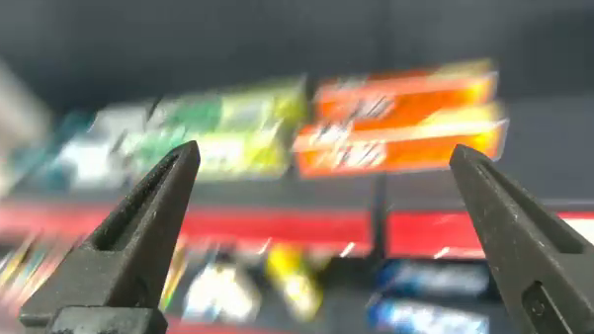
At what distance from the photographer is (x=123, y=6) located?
0.520 m

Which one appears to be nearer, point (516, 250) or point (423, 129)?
point (516, 250)

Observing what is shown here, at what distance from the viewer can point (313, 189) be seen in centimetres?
34.3

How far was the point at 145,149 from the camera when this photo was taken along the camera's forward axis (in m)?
0.438

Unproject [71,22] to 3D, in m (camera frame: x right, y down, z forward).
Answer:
(-0.390, -0.251, 0.558)

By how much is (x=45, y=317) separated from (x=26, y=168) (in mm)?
612

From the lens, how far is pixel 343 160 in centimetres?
33.3

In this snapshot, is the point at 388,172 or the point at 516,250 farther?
the point at 388,172

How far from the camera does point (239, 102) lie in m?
0.435

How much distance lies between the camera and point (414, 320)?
0.593 metres

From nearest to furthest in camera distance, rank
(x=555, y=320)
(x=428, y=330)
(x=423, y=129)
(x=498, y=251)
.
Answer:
1. (x=555, y=320)
2. (x=498, y=251)
3. (x=423, y=129)
4. (x=428, y=330)

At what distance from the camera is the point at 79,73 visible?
63.9 cm

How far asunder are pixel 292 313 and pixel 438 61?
56.3cm

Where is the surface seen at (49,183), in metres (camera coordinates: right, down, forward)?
(-0.373, 0.025, 0.483)

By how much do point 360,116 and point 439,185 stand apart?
124 millimetres

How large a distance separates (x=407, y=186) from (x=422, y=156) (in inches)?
1.25

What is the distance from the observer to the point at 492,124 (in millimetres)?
280

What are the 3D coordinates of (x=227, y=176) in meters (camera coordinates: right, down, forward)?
(-0.083, 0.012, 0.389)

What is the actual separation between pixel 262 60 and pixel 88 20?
0.308 meters

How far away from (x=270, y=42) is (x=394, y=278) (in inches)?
20.14

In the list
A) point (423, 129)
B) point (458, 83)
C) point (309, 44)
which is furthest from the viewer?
point (309, 44)

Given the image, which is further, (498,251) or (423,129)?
(423,129)

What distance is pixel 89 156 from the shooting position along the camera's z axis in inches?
18.73
